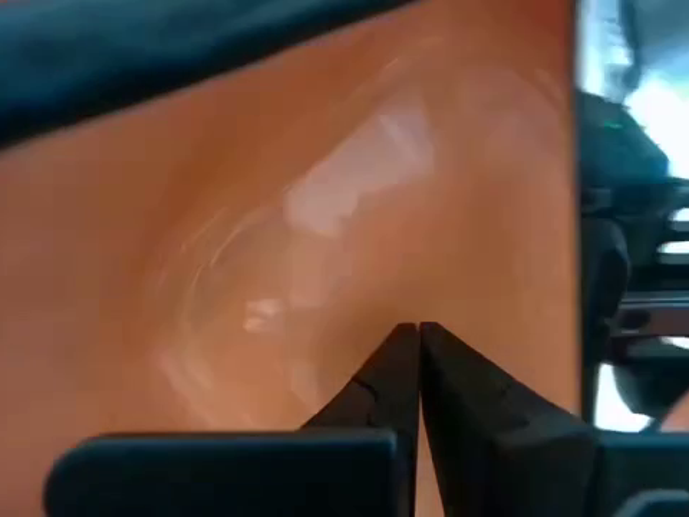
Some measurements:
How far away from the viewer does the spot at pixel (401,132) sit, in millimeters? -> I'd say 135 mm.
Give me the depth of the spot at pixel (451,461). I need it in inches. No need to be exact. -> The camera is 3 in from the spot at pixel (451,461).
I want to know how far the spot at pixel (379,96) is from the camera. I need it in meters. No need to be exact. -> The camera is 0.13 m from the spot at pixel (379,96).
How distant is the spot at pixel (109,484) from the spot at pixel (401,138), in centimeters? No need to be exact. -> Around 12 cm, point to point.
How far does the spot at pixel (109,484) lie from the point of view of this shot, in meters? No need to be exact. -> Around 0.04 m.
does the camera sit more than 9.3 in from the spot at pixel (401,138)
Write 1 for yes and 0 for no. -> 0
